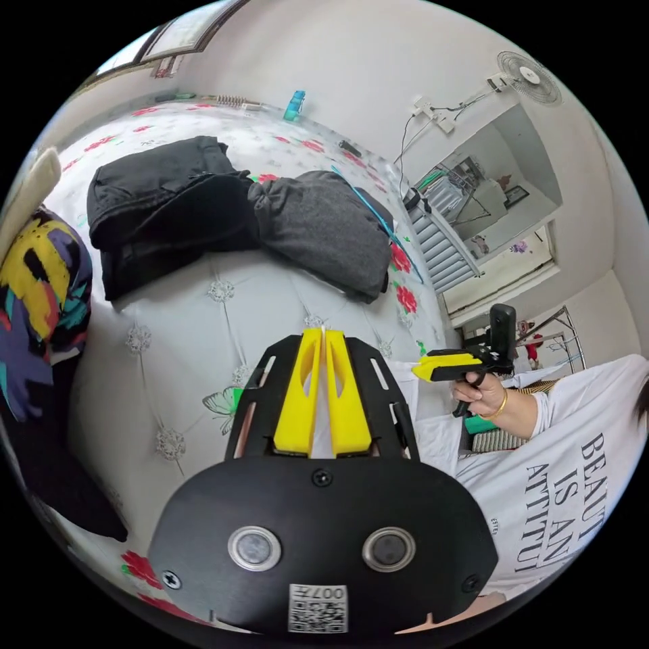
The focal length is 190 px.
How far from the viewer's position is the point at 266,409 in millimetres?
71

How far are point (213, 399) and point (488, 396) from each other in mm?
318

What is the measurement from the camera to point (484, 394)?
0.646 feet

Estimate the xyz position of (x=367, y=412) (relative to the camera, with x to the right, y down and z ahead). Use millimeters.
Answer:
(17, 33, 72)

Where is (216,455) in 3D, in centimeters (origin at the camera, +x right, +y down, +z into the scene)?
(-7.9, 9.0, 10.6)

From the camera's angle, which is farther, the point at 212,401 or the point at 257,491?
the point at 212,401

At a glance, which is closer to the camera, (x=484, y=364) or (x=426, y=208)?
(x=484, y=364)

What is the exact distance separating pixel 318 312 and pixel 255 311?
6.7cm

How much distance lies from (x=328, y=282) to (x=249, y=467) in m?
0.210

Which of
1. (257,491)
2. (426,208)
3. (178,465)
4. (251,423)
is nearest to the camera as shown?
(257,491)

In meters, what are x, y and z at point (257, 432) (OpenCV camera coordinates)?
(-0.025, 0.038, 0.062)

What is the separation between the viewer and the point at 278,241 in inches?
7.57

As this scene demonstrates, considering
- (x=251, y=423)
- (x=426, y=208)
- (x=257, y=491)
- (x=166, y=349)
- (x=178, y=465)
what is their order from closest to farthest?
(x=257, y=491) < (x=251, y=423) < (x=178, y=465) < (x=166, y=349) < (x=426, y=208)

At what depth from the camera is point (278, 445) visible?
5.9 cm

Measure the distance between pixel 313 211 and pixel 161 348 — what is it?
0.199 metres

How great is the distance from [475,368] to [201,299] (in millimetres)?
302

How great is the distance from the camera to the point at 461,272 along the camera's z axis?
4.693 feet

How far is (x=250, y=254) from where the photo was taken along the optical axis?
19.0cm

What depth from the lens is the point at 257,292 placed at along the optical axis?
0.581ft

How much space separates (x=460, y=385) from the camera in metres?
0.215

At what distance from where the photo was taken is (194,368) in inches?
4.86

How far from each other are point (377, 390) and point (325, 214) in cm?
19.4

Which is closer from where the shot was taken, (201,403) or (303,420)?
(303,420)
